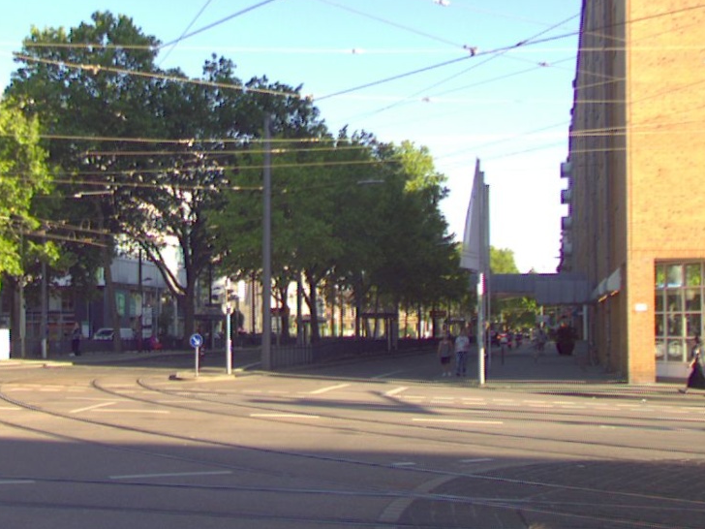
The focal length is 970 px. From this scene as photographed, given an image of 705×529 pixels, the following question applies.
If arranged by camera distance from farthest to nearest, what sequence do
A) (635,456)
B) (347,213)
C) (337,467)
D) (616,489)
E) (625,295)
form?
(347,213) > (625,295) > (635,456) > (337,467) > (616,489)

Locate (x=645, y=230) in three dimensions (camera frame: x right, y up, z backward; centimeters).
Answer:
(879, 98, -3330)

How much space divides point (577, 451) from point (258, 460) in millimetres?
4567

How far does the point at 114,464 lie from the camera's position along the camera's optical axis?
1098cm

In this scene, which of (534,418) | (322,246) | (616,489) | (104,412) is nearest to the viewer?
(616,489)

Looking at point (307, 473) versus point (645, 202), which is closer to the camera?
point (307, 473)

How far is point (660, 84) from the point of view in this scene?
33602 millimetres

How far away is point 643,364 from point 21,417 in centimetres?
2181

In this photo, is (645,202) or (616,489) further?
(645,202)

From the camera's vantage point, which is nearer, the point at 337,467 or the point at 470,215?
the point at 337,467

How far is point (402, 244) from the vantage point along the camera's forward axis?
66159 millimetres

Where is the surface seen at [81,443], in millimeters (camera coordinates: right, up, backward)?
(-3797, -2470, -13192)

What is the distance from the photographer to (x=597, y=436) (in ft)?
54.8

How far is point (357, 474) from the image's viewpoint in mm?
11158

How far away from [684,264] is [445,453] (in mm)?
21998

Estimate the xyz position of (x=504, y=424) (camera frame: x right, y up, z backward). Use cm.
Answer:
(262, -283, -1852)

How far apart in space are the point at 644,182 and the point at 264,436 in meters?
21.8

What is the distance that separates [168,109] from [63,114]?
6.28 m

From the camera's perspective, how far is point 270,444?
541 inches

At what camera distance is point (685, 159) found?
33.4 metres

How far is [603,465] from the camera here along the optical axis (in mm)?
12698

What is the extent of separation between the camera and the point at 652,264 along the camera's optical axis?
3321 cm

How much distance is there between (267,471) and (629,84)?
2561cm
